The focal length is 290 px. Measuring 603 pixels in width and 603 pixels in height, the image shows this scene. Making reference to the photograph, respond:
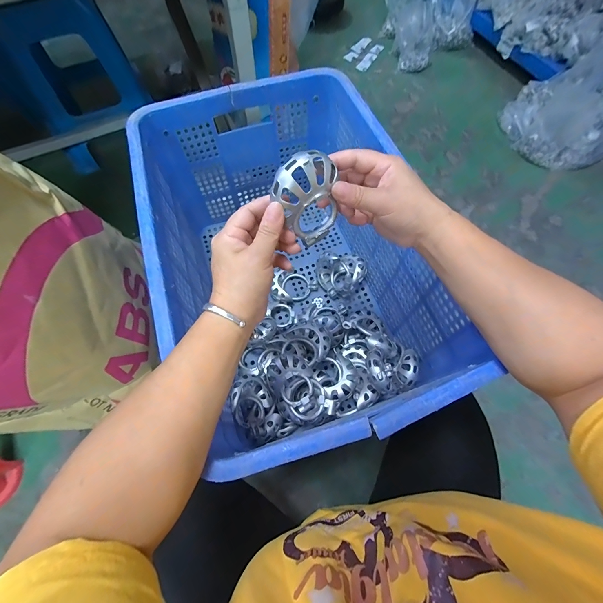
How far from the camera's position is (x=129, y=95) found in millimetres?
1081

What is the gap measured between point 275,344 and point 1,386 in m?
0.370

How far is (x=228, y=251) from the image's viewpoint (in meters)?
0.256

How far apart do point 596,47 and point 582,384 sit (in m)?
1.636

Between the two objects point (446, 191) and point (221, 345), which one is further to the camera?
point (446, 191)

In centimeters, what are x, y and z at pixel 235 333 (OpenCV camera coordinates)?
(-5.6, 2.7, 25.0)

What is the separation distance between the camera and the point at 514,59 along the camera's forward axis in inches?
54.83

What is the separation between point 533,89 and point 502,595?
1.698 metres

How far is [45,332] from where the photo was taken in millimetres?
335

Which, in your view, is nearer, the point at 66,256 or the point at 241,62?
the point at 66,256

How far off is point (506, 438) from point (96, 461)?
92.9 cm

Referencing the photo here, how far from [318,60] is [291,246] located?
168.3 cm

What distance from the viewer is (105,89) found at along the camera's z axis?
4.196 feet

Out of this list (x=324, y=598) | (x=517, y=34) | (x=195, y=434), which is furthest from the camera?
(x=517, y=34)

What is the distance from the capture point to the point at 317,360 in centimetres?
50.2

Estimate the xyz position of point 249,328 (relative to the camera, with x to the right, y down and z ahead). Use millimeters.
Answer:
(-47, 25, 266)

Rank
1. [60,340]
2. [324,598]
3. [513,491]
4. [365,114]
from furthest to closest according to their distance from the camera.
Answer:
[513,491], [365,114], [60,340], [324,598]

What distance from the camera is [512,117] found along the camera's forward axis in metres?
1.221

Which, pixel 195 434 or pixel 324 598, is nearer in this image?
pixel 324 598

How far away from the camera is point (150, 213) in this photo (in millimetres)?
369

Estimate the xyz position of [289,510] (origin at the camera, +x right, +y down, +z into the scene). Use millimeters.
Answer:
(-30, 510, 717)

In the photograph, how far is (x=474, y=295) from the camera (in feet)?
0.892

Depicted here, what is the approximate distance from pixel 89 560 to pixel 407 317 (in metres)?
0.471
